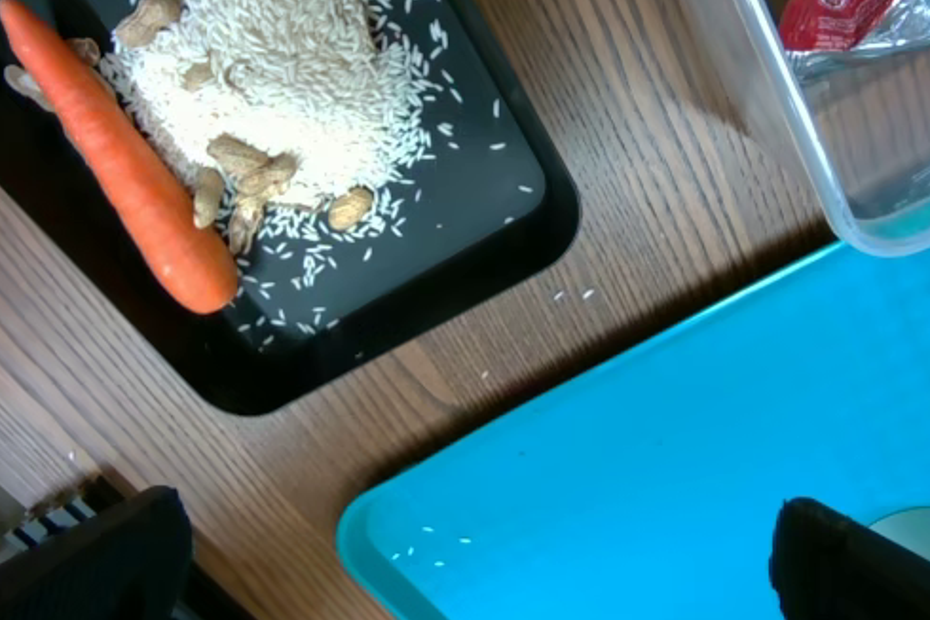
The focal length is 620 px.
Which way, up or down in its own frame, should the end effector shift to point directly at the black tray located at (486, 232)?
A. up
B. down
B
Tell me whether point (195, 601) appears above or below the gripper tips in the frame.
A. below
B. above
A
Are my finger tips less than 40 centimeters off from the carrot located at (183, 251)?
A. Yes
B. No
A
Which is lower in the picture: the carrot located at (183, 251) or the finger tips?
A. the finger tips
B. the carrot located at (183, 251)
A
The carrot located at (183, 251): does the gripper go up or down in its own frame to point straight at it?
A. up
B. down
B
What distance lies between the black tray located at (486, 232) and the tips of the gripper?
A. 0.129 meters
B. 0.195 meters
B
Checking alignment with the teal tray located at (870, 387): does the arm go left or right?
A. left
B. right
B
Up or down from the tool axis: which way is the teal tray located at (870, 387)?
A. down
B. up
A
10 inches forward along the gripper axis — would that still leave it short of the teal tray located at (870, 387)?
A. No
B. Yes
A
